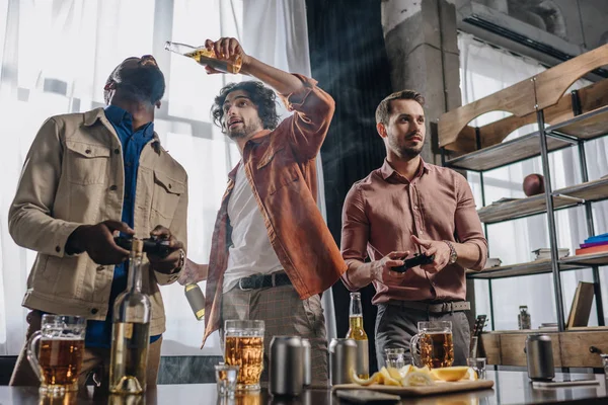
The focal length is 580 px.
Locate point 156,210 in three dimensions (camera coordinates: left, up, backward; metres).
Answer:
(0.46, -0.02, -1.80)

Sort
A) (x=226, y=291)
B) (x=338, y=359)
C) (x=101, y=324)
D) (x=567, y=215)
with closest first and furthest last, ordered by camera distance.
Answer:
(x=338, y=359) → (x=101, y=324) → (x=226, y=291) → (x=567, y=215)

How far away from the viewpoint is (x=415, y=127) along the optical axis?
102 inches

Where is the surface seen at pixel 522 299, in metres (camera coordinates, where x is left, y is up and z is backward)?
(-1.38, -0.61, -3.69)

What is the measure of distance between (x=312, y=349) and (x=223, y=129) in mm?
1006

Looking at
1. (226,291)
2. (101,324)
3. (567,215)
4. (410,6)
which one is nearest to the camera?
(101,324)

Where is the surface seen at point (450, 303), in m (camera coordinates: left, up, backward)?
(-0.52, -0.36, -2.07)

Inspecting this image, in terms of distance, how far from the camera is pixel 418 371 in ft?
3.03

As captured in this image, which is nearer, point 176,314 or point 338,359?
point 338,359

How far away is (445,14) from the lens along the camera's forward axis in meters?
3.38

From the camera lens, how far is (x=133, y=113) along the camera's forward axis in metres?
2.06

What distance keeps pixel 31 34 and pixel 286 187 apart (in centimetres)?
116

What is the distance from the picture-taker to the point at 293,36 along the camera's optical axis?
2941 millimetres

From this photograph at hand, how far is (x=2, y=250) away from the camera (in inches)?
80.6

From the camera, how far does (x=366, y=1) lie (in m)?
3.36

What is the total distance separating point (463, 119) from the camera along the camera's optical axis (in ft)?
9.93

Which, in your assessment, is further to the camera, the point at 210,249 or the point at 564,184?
the point at 564,184

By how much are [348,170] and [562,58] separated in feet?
8.09

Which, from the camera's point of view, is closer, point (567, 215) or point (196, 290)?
point (196, 290)

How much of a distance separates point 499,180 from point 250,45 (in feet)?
6.05

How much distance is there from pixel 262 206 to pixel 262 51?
2.77 ft

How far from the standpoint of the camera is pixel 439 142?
3.14 meters

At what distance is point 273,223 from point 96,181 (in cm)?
83
